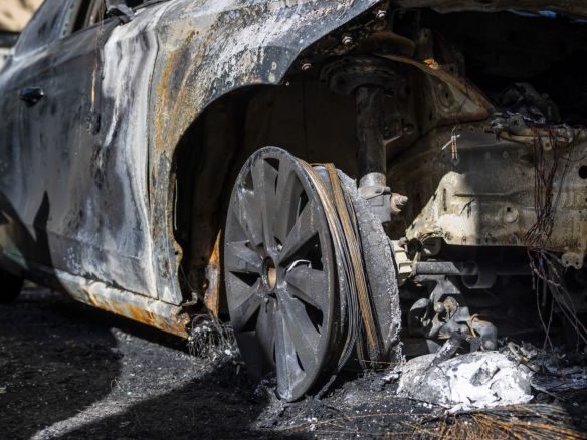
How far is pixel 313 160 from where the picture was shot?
348cm

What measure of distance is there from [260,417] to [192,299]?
26.7 inches

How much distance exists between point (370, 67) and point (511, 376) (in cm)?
115

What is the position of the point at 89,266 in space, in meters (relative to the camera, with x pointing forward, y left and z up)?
(3.90, 0.92, -0.21)

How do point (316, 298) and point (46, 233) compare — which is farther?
point (46, 233)

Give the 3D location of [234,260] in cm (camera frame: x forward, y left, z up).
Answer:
(320, 22, -15)

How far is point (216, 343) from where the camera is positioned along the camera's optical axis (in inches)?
135

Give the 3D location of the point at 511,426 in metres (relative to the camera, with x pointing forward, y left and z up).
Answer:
(2.40, -0.63, -0.60)

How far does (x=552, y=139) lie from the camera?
2.78 metres

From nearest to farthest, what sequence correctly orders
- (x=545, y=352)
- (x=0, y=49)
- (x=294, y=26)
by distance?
(x=294, y=26), (x=545, y=352), (x=0, y=49)

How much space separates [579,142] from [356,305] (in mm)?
939

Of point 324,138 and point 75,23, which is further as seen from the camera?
point 75,23

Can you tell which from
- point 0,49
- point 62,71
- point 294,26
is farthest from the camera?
point 0,49

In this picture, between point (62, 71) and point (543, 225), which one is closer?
point (543, 225)

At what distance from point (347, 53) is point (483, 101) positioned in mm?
498

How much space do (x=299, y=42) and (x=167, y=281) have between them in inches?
45.5

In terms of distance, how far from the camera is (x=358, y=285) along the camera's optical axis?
2649 millimetres

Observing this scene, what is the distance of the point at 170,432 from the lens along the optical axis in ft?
8.90

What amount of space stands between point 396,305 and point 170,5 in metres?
1.54

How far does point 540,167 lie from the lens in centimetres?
287

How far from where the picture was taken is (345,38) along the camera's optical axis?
2605 mm

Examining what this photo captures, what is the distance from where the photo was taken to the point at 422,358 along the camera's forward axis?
118 inches

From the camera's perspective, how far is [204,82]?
9.67ft
